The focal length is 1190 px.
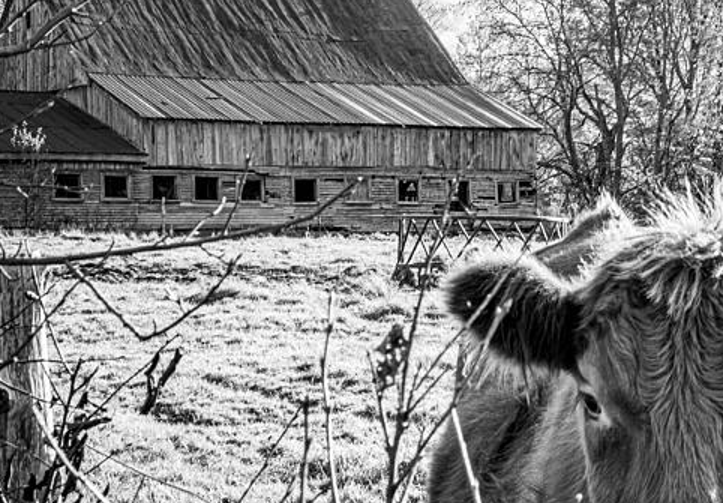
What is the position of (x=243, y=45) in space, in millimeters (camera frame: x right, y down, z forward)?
(-4103, -7189, 42394)

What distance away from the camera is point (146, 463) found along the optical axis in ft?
33.7

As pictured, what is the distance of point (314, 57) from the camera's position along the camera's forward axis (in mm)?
42927

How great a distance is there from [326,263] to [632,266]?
59.0 feet

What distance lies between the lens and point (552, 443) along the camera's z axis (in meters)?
4.33

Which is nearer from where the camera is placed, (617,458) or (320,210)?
(320,210)

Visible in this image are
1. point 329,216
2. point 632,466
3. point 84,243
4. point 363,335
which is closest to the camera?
point 632,466

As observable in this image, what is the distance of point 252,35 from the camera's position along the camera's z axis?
42773mm

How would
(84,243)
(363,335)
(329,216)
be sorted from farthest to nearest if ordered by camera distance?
(329,216), (84,243), (363,335)

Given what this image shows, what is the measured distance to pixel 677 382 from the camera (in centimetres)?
342

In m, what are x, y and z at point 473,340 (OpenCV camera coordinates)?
(0.36, 0.29, 3.83)

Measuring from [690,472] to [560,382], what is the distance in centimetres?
131

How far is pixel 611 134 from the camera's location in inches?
1435

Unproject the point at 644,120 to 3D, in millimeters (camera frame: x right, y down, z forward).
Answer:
(8803, -4064, 36801)

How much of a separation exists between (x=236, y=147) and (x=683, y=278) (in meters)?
35.3

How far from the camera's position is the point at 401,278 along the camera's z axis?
9.06 feet

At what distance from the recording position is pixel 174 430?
36.9 feet

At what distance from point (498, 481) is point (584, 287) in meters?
1.34

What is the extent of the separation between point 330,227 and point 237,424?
85.2 ft

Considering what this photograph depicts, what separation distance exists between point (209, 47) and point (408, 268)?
133 ft

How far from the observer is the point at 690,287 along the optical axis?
3.56 meters

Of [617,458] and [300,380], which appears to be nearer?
[617,458]
